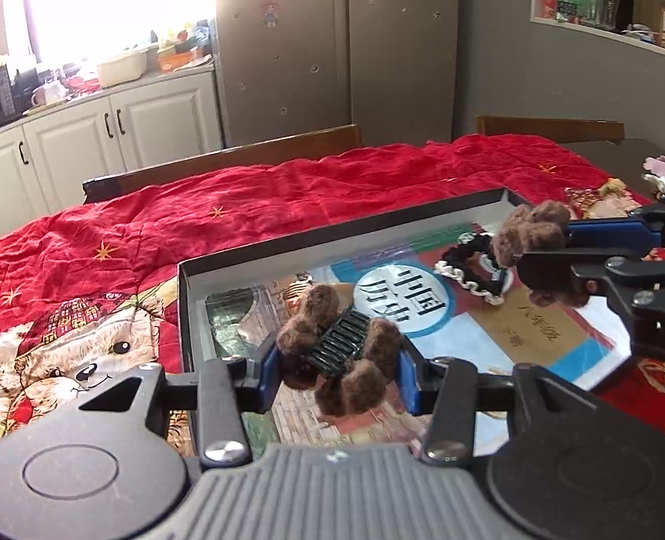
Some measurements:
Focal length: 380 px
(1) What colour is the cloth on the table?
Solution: Red
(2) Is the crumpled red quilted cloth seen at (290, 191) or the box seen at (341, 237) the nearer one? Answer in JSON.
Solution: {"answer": "box"}
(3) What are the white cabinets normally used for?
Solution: Storing kitchen items
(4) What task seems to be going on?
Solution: Picking up fuzzy hair accessories
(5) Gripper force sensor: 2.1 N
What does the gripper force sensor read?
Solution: 2.1 N
